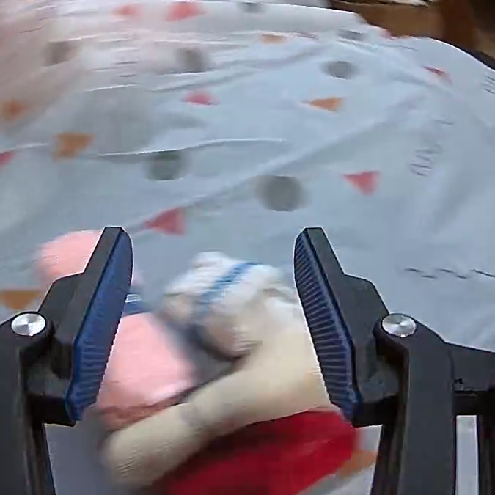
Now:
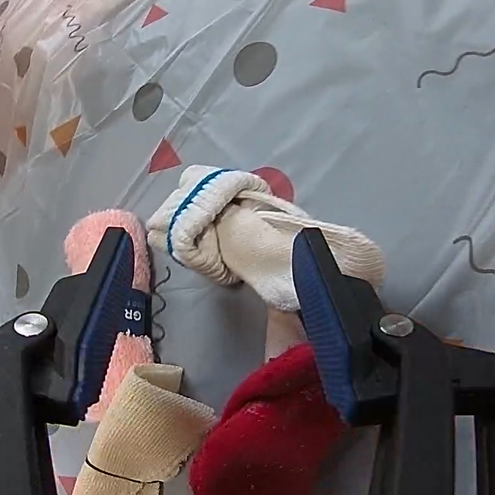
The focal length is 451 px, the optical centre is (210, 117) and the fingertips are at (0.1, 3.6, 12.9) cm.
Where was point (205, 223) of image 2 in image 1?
[244, 301]
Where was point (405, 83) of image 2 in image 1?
[395, 269]
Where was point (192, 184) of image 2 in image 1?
[225, 266]
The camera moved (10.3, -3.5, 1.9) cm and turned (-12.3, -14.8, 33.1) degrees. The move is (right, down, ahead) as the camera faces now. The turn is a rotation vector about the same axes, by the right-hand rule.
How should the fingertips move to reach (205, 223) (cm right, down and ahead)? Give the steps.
In image 1: (244, 301)
Lens distortion: significant, but it mostly cancels in the depth
With the camera's turn undone = (244, 301) rotated by (12.3, 14.8, -33.1) degrees = (427, 128)
Parallax in x = 427 - 205 = 222 px
Pixels from centre = 427 - 210 = 217 px
Depth = (focal length · move right - pixels from centre · move ahead) / parallax = (451 · 10.3 - 217 · 1.9) / 222 = (4645.3 - 412.3) / 222 = 4233 / 222 = 19.1 cm
Right of the camera = (x - centre x) · depth / focal length = (205 - 210) · 19.1 / 451 = -0.2 cm
Down from the camera = (y - centre y) · depth / focal length = (223 - 117) · 19.1 / 451 = 4.5 cm
From the fingertips = (right, down, depth) - fingertips = (-0.2, 4.5, 19.1) - (0.1, 3.6, 12.9) = (-0.3, 0.9, 6.2) cm
Between the fingers? no
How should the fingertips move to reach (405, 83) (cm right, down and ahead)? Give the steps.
In image 1: (395, 269)
Lens distortion: too large to triangulate
Estimated depth ≈ 20.4 cm
Right of the camera ≈ 9.4 cm
Down from the camera ≈ -1.6 cm
From the fingertips = (right, down, depth) - fingertips = (9.4, -1.6, 20.4) - (0.1, 3.6, 12.9) = (9.3, -5.2, 7.5) cm
Between the fingers? no
